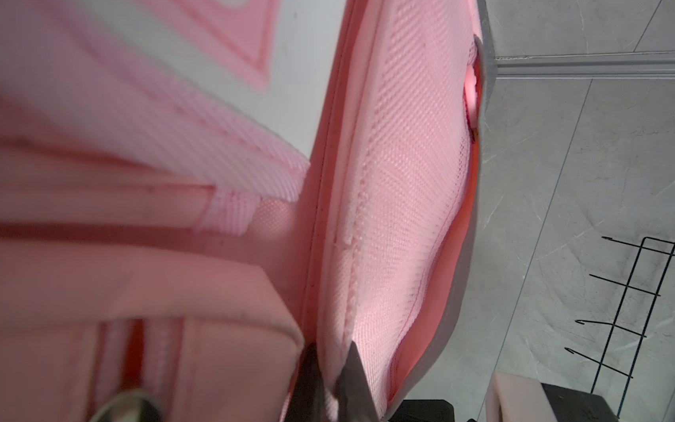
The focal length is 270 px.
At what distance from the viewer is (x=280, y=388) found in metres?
0.070

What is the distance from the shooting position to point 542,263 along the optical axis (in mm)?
621

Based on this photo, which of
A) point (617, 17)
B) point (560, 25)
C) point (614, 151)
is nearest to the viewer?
point (617, 17)

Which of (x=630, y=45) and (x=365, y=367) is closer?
(x=365, y=367)

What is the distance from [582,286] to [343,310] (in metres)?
0.728

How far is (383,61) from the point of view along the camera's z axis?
63mm

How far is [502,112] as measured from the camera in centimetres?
69.3

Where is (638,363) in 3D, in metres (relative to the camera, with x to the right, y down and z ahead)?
(0.569, 0.270, 0.518)

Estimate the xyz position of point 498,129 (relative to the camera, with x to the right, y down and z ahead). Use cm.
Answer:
(41.5, -19.8, 69.6)

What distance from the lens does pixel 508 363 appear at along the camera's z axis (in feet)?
2.089

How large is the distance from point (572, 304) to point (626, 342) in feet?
0.304

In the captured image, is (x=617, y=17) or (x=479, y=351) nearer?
(x=617, y=17)

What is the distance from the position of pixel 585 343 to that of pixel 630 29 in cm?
56.6

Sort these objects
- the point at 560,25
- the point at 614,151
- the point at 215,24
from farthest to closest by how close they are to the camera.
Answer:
1. the point at 614,151
2. the point at 560,25
3. the point at 215,24

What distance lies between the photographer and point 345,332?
8.0cm

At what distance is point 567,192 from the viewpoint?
1.995ft

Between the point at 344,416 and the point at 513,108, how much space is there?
81.1cm

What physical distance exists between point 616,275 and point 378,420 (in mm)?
738

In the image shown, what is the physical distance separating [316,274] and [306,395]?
0.030m

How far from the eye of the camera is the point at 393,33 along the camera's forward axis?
0.064 m

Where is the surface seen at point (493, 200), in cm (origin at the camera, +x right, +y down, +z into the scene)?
(39.8, -2.7, 69.1)

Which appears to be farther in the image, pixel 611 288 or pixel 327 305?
pixel 611 288

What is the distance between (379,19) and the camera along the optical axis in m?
0.060
